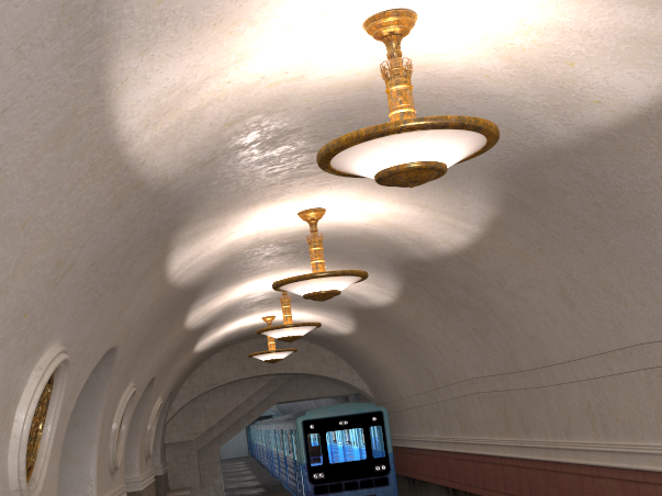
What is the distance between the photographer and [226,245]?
10564mm

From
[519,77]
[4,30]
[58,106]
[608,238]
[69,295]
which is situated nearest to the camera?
[4,30]

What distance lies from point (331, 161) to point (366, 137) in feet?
1.43

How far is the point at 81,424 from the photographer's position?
36.7ft

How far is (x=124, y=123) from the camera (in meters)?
5.15

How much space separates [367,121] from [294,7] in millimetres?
2398

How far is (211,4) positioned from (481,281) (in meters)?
7.49

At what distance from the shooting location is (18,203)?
4662 millimetres

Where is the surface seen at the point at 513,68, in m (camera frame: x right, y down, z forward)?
(1.15, -1.13, 6.23)

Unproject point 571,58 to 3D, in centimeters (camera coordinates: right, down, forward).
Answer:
(144, -113, 592)

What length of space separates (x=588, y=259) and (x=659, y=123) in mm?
2708

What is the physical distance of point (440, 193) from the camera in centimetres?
925

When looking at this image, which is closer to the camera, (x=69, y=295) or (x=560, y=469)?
(x=69, y=295)

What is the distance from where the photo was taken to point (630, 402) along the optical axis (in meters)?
9.54

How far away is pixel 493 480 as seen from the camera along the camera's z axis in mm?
14879

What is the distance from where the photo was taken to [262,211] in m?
9.64

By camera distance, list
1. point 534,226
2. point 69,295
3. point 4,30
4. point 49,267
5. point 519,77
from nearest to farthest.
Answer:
point 4,30
point 49,267
point 519,77
point 69,295
point 534,226

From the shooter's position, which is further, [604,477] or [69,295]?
[604,477]

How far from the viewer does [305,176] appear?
8.70 m

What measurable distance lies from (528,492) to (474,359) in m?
2.07

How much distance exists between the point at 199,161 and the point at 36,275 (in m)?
1.61

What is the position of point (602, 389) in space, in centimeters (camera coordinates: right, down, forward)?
(283, 148, 1015)

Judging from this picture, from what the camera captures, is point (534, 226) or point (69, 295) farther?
point (534, 226)
